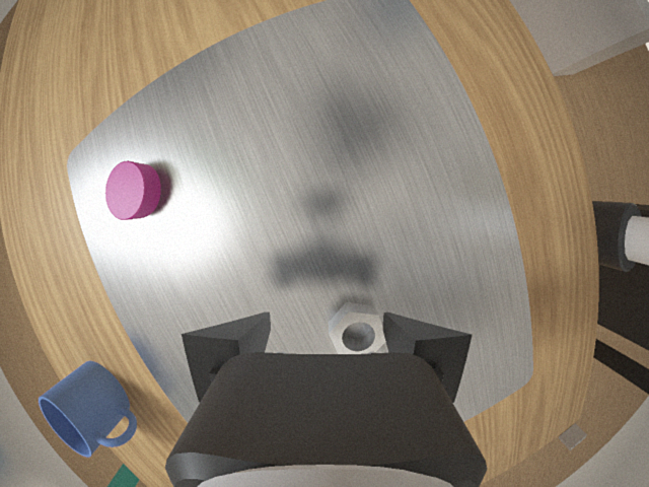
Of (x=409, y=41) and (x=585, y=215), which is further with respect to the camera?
(x=585, y=215)

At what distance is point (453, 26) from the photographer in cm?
17.3

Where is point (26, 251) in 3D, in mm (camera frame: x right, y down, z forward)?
(-395, 10, 200)

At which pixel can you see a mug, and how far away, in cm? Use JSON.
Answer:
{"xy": [88, 409], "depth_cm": 16.2}

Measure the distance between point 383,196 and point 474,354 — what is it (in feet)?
0.568

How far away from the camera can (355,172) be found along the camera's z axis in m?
0.192

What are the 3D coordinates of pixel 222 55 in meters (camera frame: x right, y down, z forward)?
(-0.085, -0.158, 0.177)

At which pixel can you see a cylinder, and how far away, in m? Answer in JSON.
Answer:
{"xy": [132, 191], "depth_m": 0.169}

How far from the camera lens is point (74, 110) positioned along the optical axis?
17.9 centimetres

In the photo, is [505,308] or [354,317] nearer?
[354,317]

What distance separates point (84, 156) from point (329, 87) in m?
0.247

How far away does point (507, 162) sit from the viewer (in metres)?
0.192

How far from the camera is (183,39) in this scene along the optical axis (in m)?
0.174

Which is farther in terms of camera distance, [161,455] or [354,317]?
[161,455]

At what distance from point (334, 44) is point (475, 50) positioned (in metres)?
0.132

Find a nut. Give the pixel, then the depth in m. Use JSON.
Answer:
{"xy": [350, 317], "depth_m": 0.186}

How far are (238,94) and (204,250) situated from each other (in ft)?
0.414

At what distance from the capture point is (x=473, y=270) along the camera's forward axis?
20.4cm

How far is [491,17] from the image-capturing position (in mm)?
169

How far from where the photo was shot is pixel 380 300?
20.6 centimetres
